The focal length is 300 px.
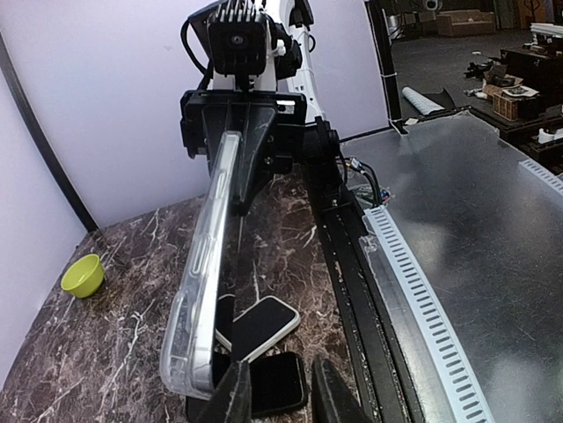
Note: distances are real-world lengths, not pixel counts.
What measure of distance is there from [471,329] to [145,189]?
0.882 meters

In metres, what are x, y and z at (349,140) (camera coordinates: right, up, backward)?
(0.205, 0.196, -0.789)

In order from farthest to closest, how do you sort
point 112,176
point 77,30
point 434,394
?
point 112,176, point 77,30, point 434,394

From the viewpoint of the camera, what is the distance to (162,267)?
0.573m

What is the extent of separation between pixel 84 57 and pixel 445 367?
0.985 meters

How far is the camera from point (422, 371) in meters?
0.270

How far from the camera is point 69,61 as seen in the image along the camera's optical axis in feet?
2.067

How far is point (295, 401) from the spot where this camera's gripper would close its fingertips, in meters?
0.238

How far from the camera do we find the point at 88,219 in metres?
0.894

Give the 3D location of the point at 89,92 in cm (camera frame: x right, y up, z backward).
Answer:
(-51.6, 33.6, -68.8)

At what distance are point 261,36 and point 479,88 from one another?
3979 mm

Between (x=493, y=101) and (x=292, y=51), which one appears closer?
(x=292, y=51)

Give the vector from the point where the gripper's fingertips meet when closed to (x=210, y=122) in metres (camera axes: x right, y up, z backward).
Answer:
(-0.047, 0.117, -0.109)

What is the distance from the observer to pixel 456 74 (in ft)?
11.251

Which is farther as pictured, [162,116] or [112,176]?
[112,176]

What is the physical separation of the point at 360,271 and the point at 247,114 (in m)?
0.310

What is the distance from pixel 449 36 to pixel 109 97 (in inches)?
262.83

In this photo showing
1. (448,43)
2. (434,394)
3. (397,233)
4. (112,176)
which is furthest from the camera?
(448,43)

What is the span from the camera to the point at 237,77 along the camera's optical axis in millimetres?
210

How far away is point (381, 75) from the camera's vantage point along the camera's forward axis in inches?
27.77

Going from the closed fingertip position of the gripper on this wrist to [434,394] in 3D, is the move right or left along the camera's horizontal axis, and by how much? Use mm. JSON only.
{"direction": "right", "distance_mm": 163}

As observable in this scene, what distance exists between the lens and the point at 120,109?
2.384 ft

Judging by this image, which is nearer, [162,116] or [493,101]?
[162,116]

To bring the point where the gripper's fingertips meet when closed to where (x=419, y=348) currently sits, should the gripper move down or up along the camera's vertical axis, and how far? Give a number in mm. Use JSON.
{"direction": "down", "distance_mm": 100}

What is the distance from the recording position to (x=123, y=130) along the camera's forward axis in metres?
0.761

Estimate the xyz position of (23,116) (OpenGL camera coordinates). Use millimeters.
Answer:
(-773, 295, -673)

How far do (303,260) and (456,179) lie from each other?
0.340 metres
